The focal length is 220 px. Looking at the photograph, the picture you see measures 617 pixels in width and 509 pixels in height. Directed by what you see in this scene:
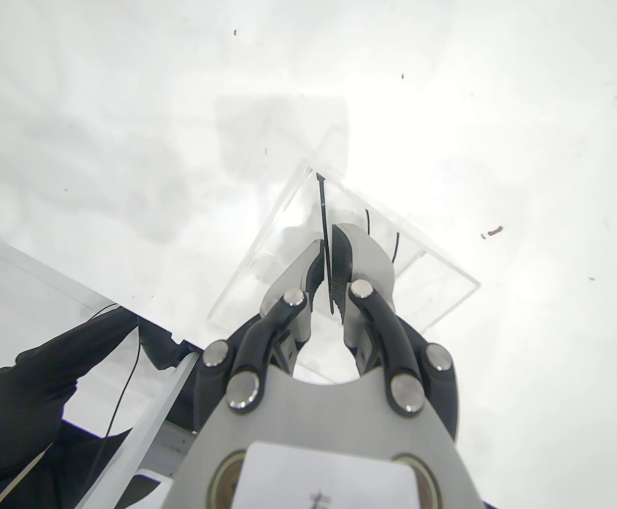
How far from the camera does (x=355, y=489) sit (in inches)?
1.68

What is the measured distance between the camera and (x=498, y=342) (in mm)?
160

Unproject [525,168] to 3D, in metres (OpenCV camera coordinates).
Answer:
(0.105, -0.037, 0.114)

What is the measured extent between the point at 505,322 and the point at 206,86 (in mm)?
235

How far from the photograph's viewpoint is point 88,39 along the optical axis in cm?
10.0

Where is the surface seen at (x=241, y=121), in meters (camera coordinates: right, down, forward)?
(-0.045, -0.060, 0.111)

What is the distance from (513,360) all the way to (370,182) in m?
0.180

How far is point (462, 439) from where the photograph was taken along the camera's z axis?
8.20 inches

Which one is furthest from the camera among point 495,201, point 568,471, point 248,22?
point 568,471

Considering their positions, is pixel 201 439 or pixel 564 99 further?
pixel 564 99

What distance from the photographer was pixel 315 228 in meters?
0.131

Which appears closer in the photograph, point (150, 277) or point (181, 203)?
point (181, 203)

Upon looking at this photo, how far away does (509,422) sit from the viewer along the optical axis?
0.643ft

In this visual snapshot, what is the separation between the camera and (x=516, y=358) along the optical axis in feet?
0.543

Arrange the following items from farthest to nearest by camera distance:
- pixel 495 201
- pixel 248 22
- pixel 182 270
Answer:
pixel 182 270, pixel 495 201, pixel 248 22

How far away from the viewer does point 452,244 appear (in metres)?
0.132

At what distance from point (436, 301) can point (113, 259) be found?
22.2 centimetres

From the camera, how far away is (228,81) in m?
0.105

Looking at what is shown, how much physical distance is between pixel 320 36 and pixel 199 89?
0.063 meters

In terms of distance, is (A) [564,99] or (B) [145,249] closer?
(A) [564,99]

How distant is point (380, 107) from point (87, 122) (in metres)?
0.154

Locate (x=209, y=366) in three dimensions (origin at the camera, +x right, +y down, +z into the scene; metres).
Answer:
(-0.037, 0.040, 0.068)

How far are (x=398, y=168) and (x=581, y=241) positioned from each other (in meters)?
0.120
